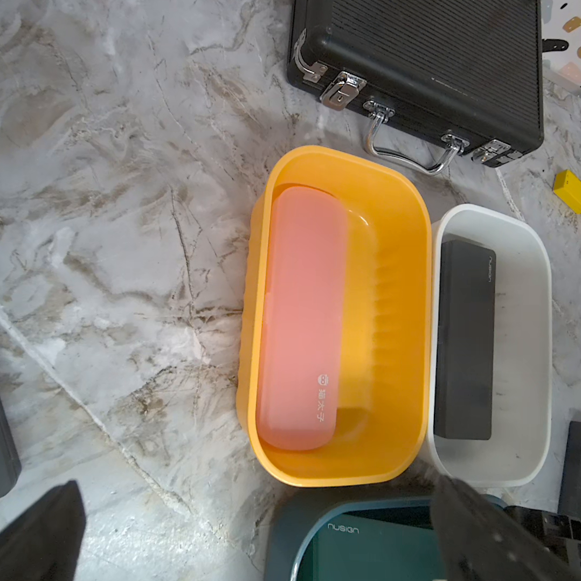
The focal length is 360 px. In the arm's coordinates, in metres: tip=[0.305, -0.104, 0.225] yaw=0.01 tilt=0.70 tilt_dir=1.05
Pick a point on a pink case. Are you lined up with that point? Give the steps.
Pink case: pixel (298, 391)
Going straight down, the gripper lands at: (154, 395)
Offset right in the image: about 0.115 m
Offset up in the image: about 0.001 m
Image right, in the arm's axes = (cos(yaw), sin(yaw)) = (cos(0.01), sin(0.01)) = (1.000, 0.010)
Image up, in the arm's axes = (-sin(yaw), cos(yaw)) = (-0.010, 1.000)
Move = offset right * image right + offset up * image up = 0.115 * (1.000, 0.010) + 0.001 * (-0.010, 1.000) = (0.115, 0.002) m
Goal = tip + move = (0.305, -0.104) + (0.115, 0.002) = (0.420, -0.102) m
Distance to move = sqrt(0.115^2 + 0.002^2) = 0.115 m
Lined up (within 0.02 m)? 0.115 >= 0.02, so no
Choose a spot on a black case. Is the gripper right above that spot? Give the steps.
Black case: pixel (431, 27)
Going straight down, the gripper lands at: (154, 395)
Offset right in the image: about 0.240 m
Offset up in the image: about 0.322 m
Image right, in the arm's axes = (cos(yaw), sin(yaw)) = (cos(0.01), sin(0.01)) = (1.000, 0.010)
Image up, in the arm's axes = (-sin(yaw), cos(yaw)) = (-0.010, 1.000)
Move = offset right * image right + offset up * image up = 0.240 * (1.000, 0.010) + 0.322 * (-0.010, 1.000) = (0.237, 0.324) m
Goal = tip + move = (0.305, -0.104) + (0.237, 0.324) = (0.542, 0.220) m
Distance to move = sqrt(0.237^2 + 0.324^2) = 0.401 m
Lined up (within 0.02 m)? 0.401 >= 0.02, so no
